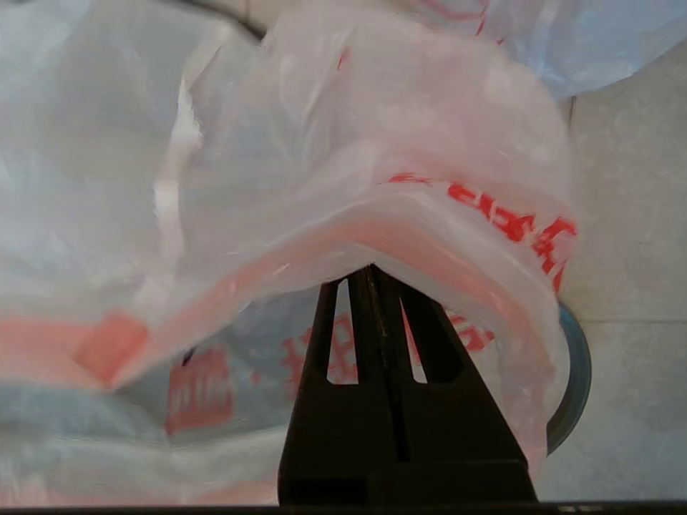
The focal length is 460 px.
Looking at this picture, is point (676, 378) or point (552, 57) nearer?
point (552, 57)

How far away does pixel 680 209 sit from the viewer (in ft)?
1.442

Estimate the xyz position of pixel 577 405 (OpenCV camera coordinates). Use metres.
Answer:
(0.251, 0.159, 0.498)

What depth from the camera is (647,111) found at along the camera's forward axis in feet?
1.353

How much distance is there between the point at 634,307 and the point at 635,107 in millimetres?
198

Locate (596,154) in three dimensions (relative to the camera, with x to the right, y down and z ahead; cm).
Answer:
(23.3, -9.5, 42.8)

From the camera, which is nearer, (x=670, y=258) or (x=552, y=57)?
(x=552, y=57)

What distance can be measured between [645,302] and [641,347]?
0.169 feet

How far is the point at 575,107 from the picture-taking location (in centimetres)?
41.4

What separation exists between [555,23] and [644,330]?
35.0cm

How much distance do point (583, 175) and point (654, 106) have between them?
0.079 metres

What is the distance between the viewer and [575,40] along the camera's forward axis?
0.910ft

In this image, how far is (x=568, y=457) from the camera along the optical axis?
524 millimetres

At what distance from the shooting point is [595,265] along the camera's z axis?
46.2 cm

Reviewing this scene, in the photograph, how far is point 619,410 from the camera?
19.94 inches

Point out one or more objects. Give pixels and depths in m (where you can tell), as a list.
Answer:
- bin [577, 375]: 0.492 m
- new bag [330, 143]

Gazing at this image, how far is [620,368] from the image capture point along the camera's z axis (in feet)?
1.616

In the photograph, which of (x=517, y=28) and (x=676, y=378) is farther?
(x=676, y=378)
